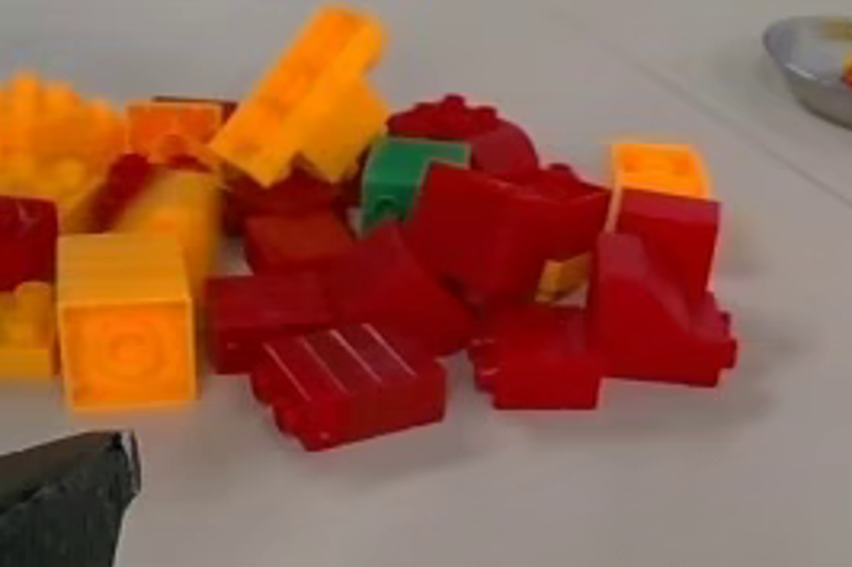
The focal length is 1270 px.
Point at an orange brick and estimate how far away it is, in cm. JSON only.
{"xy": [126, 296], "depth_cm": 30.8}
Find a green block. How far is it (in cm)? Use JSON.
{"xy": [395, 161], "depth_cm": 39.6}
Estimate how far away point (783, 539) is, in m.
0.30
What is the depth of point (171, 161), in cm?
40.2
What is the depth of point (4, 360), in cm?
32.3
